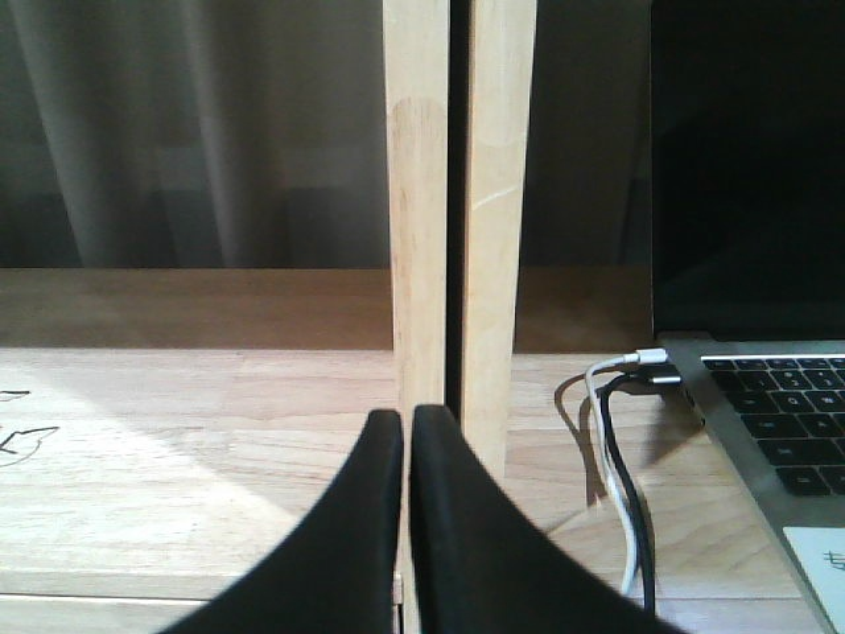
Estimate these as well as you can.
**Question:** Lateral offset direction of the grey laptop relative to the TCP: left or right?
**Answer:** right

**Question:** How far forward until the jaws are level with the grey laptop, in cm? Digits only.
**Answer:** 31.9

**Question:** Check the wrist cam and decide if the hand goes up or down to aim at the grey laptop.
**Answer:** up

